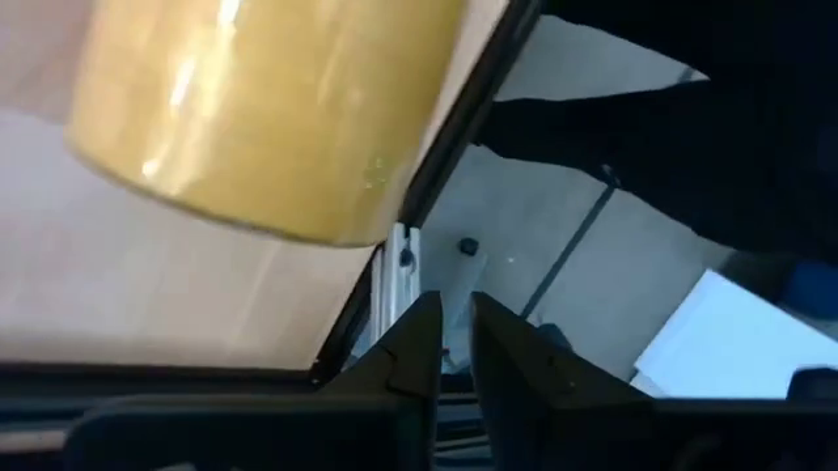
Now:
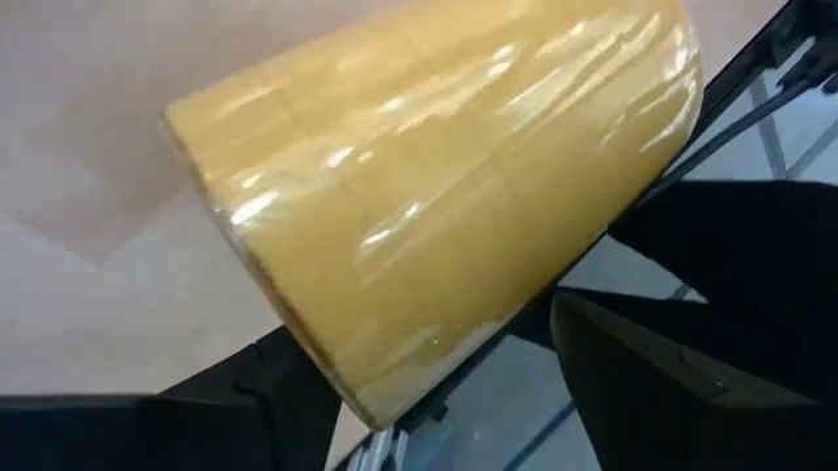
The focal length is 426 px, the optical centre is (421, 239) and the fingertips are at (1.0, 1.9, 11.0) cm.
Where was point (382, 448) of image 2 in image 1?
[398, 244]
